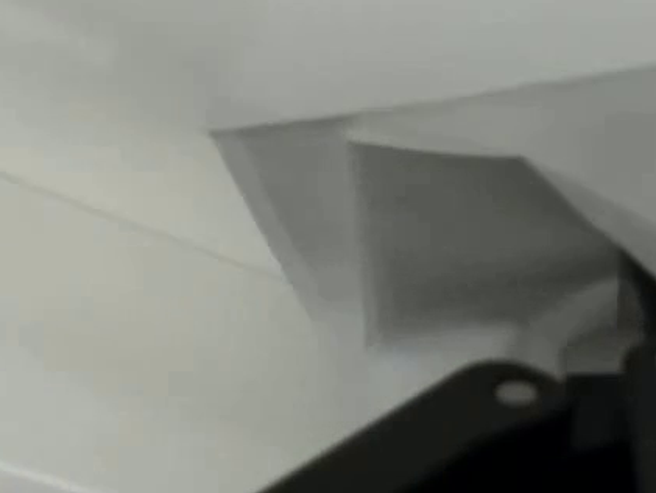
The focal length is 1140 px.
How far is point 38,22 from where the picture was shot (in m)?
0.363

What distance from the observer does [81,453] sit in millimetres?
361

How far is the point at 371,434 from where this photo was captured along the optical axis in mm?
115

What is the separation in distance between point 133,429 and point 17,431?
1.34 inches

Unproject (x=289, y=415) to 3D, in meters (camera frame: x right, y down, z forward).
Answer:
(-0.012, 0.057, 0.399)

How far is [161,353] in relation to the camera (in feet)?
1.289

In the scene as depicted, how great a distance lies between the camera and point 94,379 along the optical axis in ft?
1.240

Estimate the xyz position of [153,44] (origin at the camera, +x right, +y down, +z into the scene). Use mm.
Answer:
(-53, -63, 362)

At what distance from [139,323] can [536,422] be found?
0.293 m

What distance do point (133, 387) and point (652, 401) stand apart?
282 millimetres

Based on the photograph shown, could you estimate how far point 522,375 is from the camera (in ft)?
0.401

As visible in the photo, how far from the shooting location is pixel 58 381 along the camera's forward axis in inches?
14.67

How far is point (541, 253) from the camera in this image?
0.547ft

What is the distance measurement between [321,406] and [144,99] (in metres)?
0.121

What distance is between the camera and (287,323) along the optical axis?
420 millimetres

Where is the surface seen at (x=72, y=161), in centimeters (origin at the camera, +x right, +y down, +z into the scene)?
(-8.6, -3.0, 40.3)
